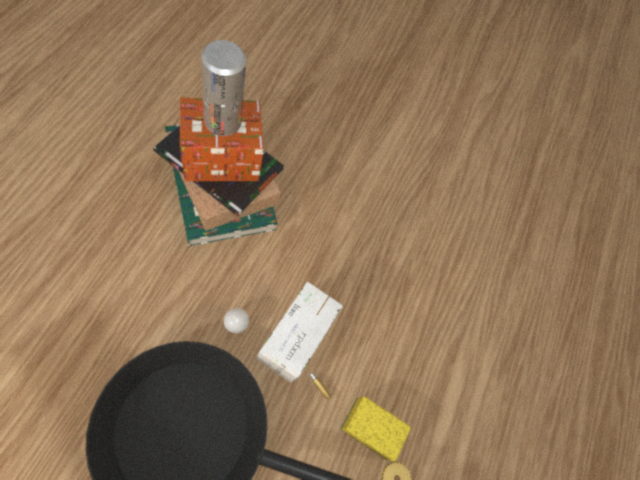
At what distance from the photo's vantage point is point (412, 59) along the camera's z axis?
3.411 feet

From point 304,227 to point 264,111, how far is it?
0.840 feet

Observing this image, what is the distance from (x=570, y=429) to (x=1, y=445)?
0.884 m

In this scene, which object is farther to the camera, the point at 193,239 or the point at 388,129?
the point at 388,129

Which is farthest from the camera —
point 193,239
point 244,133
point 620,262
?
point 620,262

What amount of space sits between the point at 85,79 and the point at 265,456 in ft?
2.394

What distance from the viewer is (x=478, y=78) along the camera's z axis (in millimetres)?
1060

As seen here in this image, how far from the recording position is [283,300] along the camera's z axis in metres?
0.775

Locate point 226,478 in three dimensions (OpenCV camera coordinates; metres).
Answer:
(-0.133, 0.340, 0.655)

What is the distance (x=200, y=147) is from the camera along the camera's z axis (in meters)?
0.645

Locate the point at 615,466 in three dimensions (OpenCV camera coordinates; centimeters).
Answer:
(50.7, 38.9, 78.7)

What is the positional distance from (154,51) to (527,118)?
2.680 feet

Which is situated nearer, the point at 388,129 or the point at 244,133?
the point at 244,133

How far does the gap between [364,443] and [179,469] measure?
271mm

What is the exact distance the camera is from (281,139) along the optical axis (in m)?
0.890

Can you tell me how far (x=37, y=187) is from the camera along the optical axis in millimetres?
759

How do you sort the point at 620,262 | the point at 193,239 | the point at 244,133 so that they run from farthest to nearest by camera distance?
the point at 620,262, the point at 193,239, the point at 244,133

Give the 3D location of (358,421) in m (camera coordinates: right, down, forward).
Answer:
(0.058, 0.273, 0.690)

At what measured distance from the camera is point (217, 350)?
2.238ft

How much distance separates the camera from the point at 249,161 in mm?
694

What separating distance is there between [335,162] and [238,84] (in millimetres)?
358

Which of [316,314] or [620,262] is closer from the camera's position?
[316,314]

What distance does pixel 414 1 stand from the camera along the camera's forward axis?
1111 millimetres
